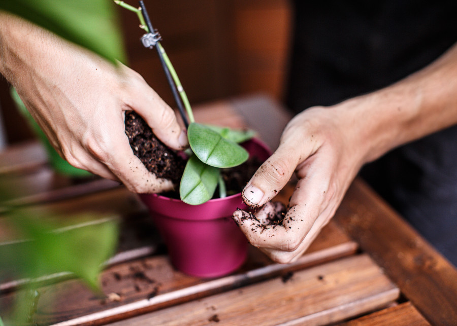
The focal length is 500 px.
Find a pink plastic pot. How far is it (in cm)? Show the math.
Position in the image: (203, 229)
Edges: (175, 266), (266, 147)
Apparent span = sqrt((266 - 175)**2 + (266 - 147)**2) = 150 px
True span ~ 13.5 cm
Distance from the camera = focal length * true span / apparent span = 500 * 13.5 / 150 = 45.0 cm
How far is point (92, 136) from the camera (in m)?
0.40
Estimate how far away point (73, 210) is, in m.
0.56
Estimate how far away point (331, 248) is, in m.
0.50
